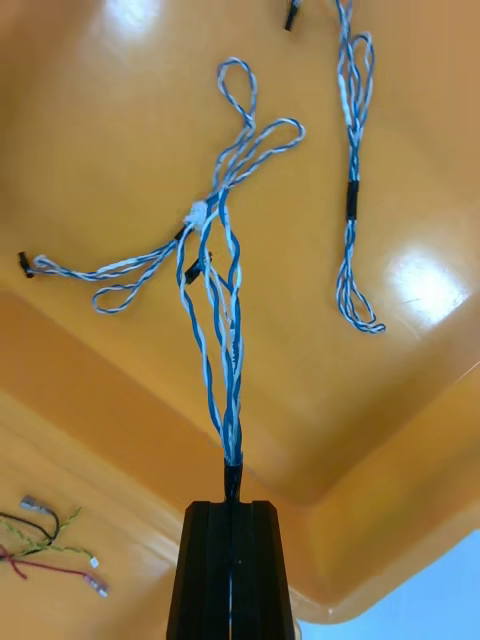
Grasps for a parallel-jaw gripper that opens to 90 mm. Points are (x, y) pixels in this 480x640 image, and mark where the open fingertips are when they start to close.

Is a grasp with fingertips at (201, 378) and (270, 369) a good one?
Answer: Yes

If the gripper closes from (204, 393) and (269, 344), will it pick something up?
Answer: Yes

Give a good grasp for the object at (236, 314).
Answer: [[211, 360], [254, 354]]

